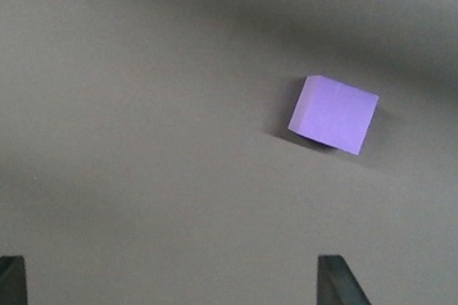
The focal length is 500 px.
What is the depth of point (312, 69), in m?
0.53
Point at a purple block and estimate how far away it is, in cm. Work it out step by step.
Location: (332, 115)
Endpoints: (323, 142), (343, 84)
Span in pixels = √((343 - 323)² + (142 - 84)²) = 61 px
Real span ≈ 5.8 cm
Depth = focal length · real span / span in pixels = 500 · 5.8 / 61 = 47.5 cm
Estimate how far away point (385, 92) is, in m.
0.53
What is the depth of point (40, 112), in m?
0.54
